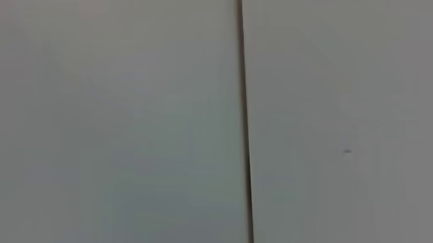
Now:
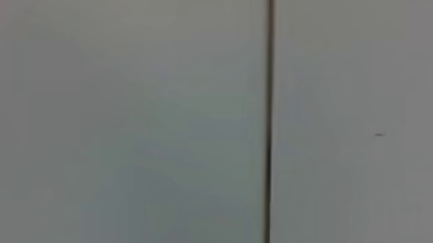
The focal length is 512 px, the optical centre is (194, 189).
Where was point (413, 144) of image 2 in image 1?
[378, 158]
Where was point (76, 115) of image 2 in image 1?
[66, 151]
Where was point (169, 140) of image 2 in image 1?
[154, 169]
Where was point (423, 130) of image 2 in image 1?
[386, 145]
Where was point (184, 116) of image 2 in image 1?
[167, 145]
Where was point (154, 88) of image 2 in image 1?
[137, 121]
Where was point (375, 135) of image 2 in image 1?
[343, 152]
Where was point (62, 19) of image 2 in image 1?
[47, 62]
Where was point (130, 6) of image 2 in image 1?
[109, 47]
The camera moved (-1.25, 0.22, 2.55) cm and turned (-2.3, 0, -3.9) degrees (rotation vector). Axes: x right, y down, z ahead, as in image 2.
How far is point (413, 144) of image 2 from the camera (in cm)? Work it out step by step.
Same point in image 1: (378, 158)
Lens distortion: small
With the camera's turn undone = (378, 158) rotated by (2.3, 0, 3.9) degrees = (381, 150)
Shift in x = 381 - 413 = -32 px
Pixels from centre = 381 - 194 = 187 px
Depth = (focal length * move right - pixels from centre * move ahead) / shift = (512 * (-1.25) - 187 * 2.55) / (-32) = (-640 - 476.85) / (-32) = -1116.85 / (-32) = 34.9 cm
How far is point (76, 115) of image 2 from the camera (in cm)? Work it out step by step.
Same point in image 1: (66, 151)
Lens distortion: small
With the camera's turn undone = (66, 151) rotated by (2.3, 0, 3.9) degrees = (69, 122)
Shift in x = 69 - 76 = -7 px, too small to triangulate
Depth ≈ 45.2 cm
